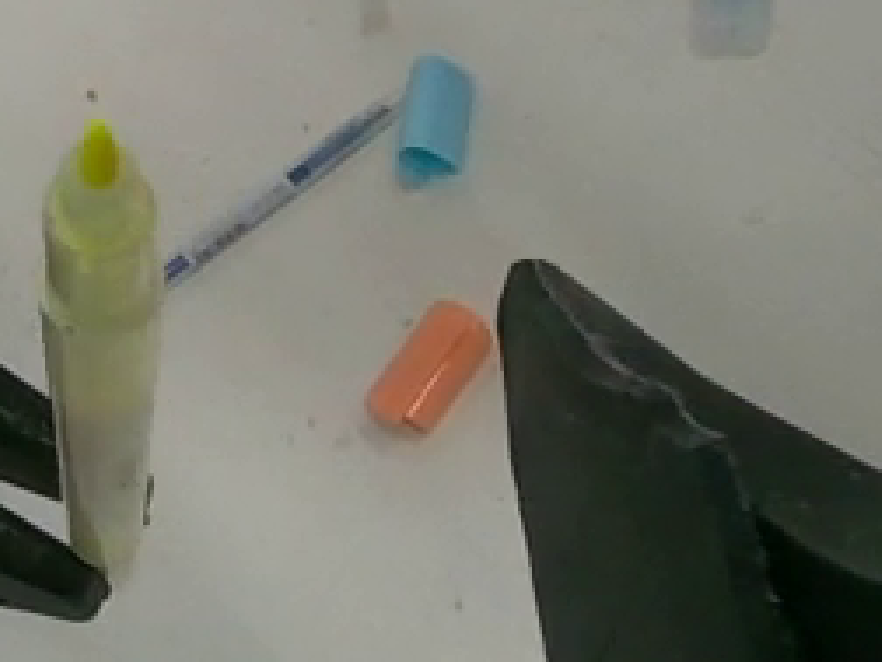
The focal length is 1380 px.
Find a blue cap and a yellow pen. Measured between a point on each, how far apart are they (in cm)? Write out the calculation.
Blue cap: pixel (439, 99), depth ~ 48.5 cm
Yellow pen: pixel (113, 513), depth ~ 17.6 cm
Gap across the image ~ 9.9 cm
Depth gap = 48.5 - 17.6 = 30.9 cm
Distance = sqrt(gap across the image**2 + depth gap**2) = sqrt(9.9**2 + 30.9**2) = 32.4 cm
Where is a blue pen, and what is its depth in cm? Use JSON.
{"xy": [362, 127], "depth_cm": 51.0}
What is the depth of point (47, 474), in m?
0.184
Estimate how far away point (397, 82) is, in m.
0.517
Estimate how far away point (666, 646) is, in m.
0.091
